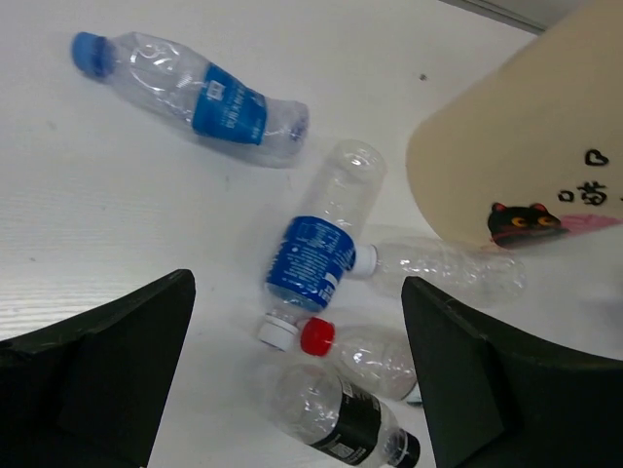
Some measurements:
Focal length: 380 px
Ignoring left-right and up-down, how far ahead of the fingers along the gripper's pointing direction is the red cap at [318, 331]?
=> 6.6 centimetres.
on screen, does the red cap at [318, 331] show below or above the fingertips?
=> Below.
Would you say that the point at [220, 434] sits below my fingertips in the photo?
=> Yes.
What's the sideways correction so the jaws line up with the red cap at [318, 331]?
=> 1.2 centimetres right.
